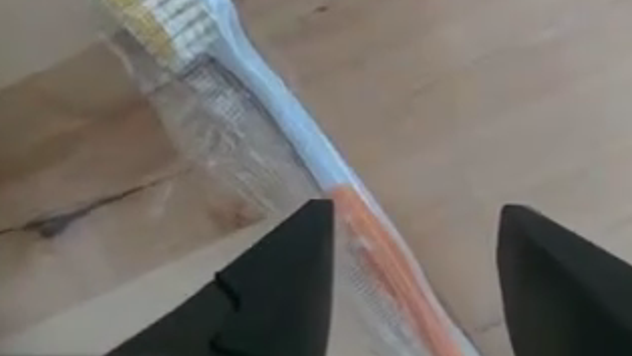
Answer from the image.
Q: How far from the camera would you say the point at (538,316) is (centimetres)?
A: It's about 8.7 centimetres away.
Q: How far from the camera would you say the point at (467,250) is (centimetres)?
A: It's about 13.7 centimetres away.
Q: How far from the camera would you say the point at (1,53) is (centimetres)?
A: It's about 13.0 centimetres away.
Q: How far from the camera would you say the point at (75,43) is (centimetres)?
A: It's about 12.9 centimetres away.
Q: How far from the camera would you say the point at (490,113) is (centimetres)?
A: It's about 12.9 centimetres away.
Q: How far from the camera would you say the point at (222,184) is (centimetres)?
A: It's about 13.5 centimetres away.
